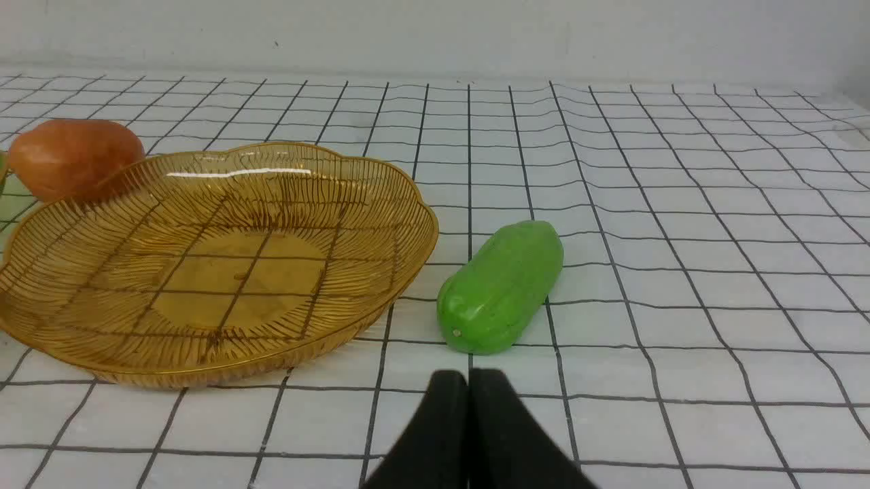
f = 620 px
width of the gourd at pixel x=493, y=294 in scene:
4.7 cm.
